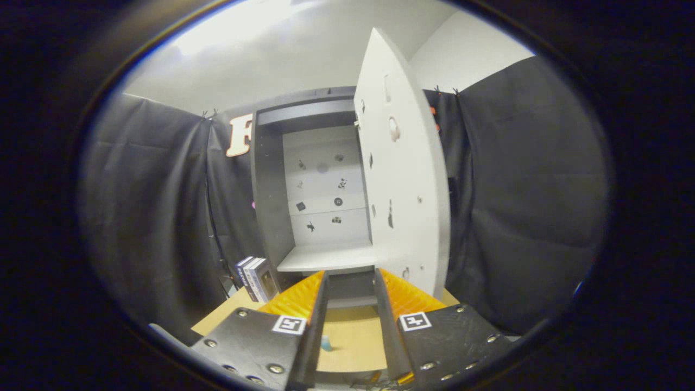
Need to know how much deeper point (350, 279) is than point (283, 277).
(A) 0.45 m
(B) 0.29 m
(C) 0.12 m
(D) 0.18 m
D
Estimate the distance between the camera and the white shelf @ (326, 258).
(A) 0.60 m
(B) 1.08 m
A
Is the distance from the camera to the grey cabinet @ (269, 184) greater than the distance to point (311, 147)?
(A) Yes
(B) No
B
How much distance separates the camera from point (292, 220)?
(A) 0.49 m
(B) 0.79 m
B
I want to know how far point (370, 238) is from the camera.
(A) 0.48 m
(B) 0.76 m
B
